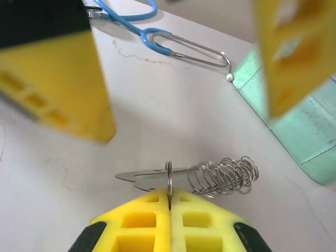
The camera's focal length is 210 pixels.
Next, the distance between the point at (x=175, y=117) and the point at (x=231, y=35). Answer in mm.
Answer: 371 millimetres
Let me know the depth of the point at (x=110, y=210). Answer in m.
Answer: 0.179 metres or so.
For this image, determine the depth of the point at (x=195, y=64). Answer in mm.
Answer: Roughly 376 millimetres.
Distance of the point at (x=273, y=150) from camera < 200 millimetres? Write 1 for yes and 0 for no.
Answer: 0
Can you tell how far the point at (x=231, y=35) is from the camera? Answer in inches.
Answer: About 20.9 inches.
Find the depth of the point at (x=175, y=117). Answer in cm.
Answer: The point at (x=175, y=117) sits about 27.7 centimetres away.
